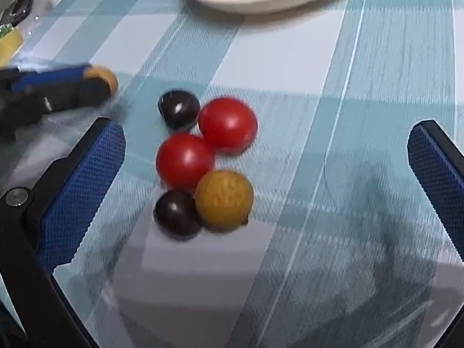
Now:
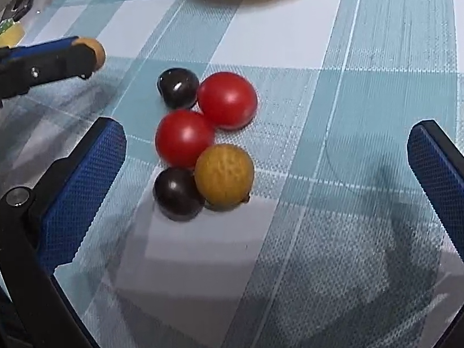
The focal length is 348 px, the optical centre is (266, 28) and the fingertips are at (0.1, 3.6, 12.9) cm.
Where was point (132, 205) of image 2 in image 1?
[131, 213]
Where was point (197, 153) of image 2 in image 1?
[197, 177]
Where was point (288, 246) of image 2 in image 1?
[286, 266]
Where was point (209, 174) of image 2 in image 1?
[209, 199]
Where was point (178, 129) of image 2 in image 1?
[179, 152]
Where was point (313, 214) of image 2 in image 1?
[309, 238]
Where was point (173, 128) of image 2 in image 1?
[173, 152]
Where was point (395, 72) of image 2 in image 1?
[394, 100]
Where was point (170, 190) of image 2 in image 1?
[171, 212]
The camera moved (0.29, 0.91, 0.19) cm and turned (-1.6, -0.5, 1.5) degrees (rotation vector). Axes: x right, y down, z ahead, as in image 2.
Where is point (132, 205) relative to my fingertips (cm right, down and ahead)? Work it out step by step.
In image 1: (131, 213)
Lens distortion: too large to triangulate
Estimated depth ≈ 16.9 cm
Right of the camera ≈ -7.6 cm
Down from the camera ≈ 10.1 cm
Offset = (right, down, depth) - fingertips = (-7.6, 10.1, 16.9) - (0.1, 3.6, 12.9) = (-7.7, 6.5, 4.0) cm
Between the fingers? no
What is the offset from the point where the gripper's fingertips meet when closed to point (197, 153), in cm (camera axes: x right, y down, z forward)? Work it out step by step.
In image 1: (197, 177)
Lens distortion: too large to triangulate
Estimated depth ≈ 16.4 cm
Right of the camera ≈ -3.5 cm
Down from the camera ≈ 6.3 cm
Offset = (right, down, depth) - fingertips = (-3.5, 6.3, 16.4) - (0.1, 3.6, 12.9) = (-3.6, 2.7, 3.5) cm
Between the fingers? no
